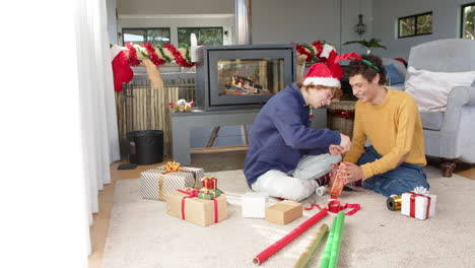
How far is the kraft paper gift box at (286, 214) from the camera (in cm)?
193.5
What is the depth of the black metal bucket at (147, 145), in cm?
337.1
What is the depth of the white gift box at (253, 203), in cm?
199.1
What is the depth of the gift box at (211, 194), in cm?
198.9
